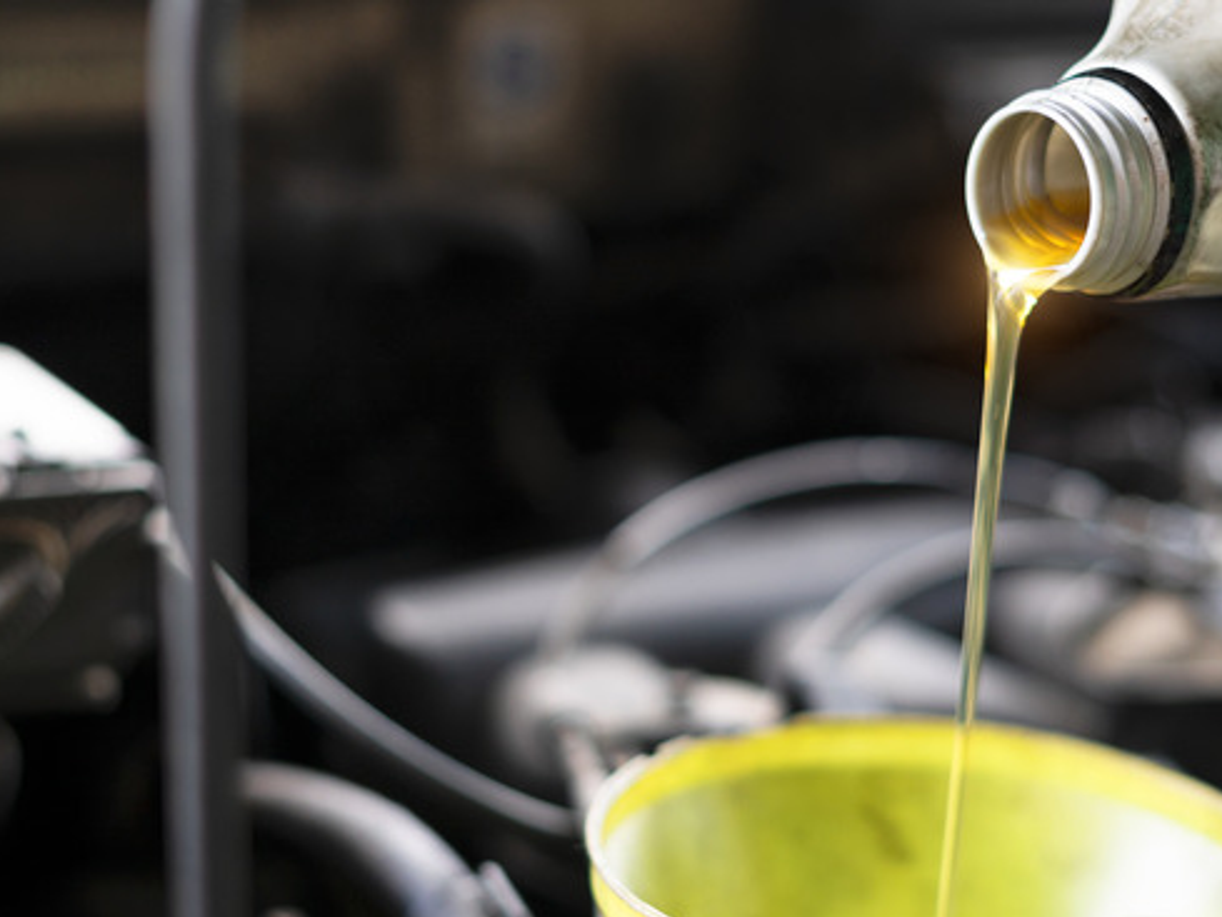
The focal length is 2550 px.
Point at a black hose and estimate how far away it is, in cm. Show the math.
Location: (793, 483)
Endpoints: (558, 598), (1088, 478)
Span in the image = sqrt((1088 - 558)**2 + (598 - 478)**2) = 543 px
True span ~ 17.5 cm
Distance = focal length * true span / span in the image = 2550 * 17.5 / 543 = 82.2 cm
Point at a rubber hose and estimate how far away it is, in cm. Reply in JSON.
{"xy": [413, 885], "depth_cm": 57.0}
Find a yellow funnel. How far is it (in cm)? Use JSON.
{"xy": [863, 858], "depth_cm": 52.7}
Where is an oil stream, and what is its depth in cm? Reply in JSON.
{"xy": [983, 530], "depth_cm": 48.0}
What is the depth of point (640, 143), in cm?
97.3
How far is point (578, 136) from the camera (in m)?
0.95
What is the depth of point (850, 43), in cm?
102.3
